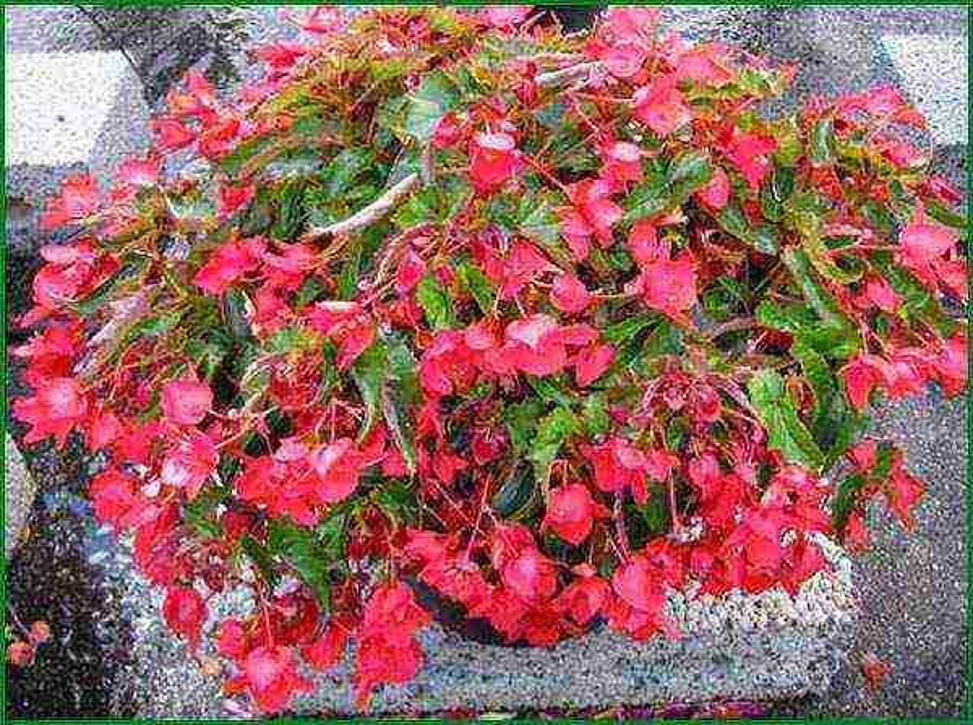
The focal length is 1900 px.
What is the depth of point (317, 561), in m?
1.344
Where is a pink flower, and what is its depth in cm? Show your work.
Position in the image: (52, 409)
Opposite edges: (25, 437), (81, 393)
Apparent size = √((81 − 25)² + (437 − 393)²) = 71 px
True size ≈ 4.9 cm
Distance = focal length × true size ÷ apparent size = 1900 × 4.9 ÷ 71 = 131.1 cm
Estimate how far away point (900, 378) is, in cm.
126.2
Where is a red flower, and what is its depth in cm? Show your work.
Position in the image: (589, 216)
Opposite edges: (578, 260), (599, 179)
Apparent size = √((599 − 578)² + (260 − 179)²) = 84 px
True size ≈ 5.5 cm
Distance = focal length × true size ÷ apparent size = 1900 × 5.5 ÷ 84 = 124.4 cm
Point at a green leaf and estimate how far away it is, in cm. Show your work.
Position in the image: (401, 398)
Opposite edges: (396, 338), (409, 472)
Apparent size = √((409 − 396)² + (472 − 338)²) = 135 px
True size ≈ 8.8 cm
Distance = focal length × true size ÷ apparent size = 1900 × 8.8 ÷ 135 = 123.9 cm
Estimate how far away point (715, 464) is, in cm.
128.3
